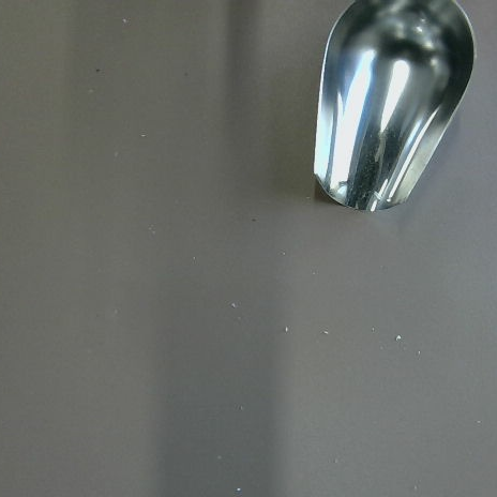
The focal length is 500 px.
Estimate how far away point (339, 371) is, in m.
0.36
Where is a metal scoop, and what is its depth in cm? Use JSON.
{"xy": [398, 58], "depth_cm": 34.1}
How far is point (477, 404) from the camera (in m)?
0.35
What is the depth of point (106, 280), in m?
0.37
